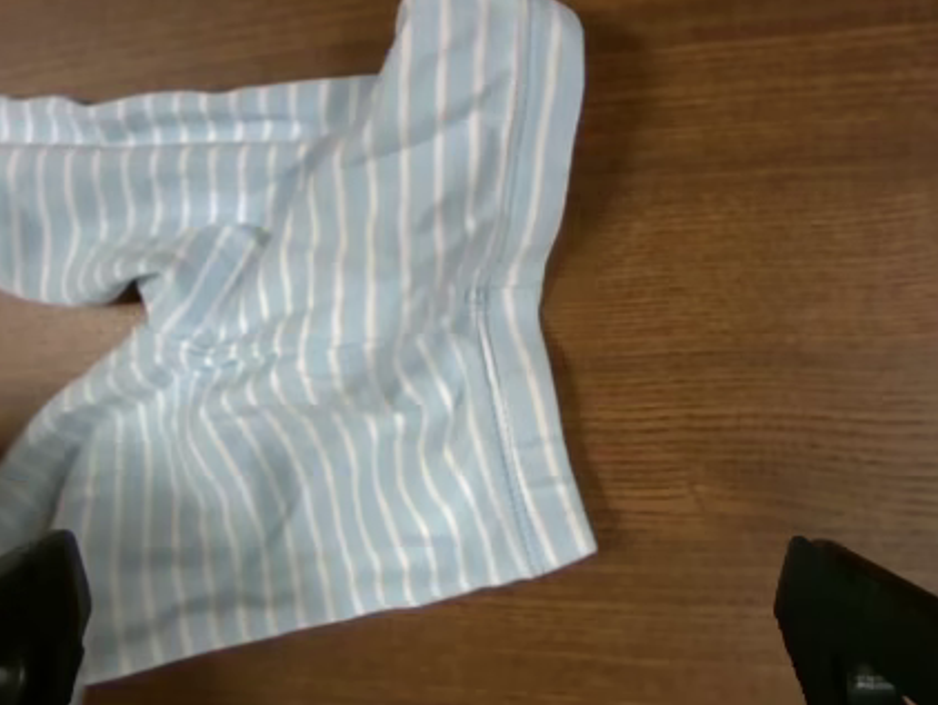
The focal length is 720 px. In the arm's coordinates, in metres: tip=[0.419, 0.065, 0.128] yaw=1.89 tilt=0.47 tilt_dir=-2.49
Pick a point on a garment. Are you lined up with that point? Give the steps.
Garment: pixel (294, 463)
Going straight down, the gripper lands at: (520, 421)
Offset right in the picture ≈ -0.077 m
Offset up in the picture ≈ -0.018 m
Picture right, in the arm's axes = (cos(yaw), sin(yaw)) = (cos(1.89), sin(1.89)) = (-0.314, 0.949)
Picture up, in the arm's axes = (-sin(yaw), cos(yaw)) = (-0.949, -0.314)
Move = offset right * picture right + offset up * picture up = -0.077 * (-0.314, 0.949) + (-0.018) * (-0.949, -0.314) = (0.041, -0.067) m
New position = tip + move = (0.419, 0.065) + (0.041, -0.067) = (0.460, -0.002) m
Length of the move = sqrt(0.041^2 + (-0.067)^2) = 0.079 m
Lined up (within 0.02 m)? 0.079 >= 0.02, so no
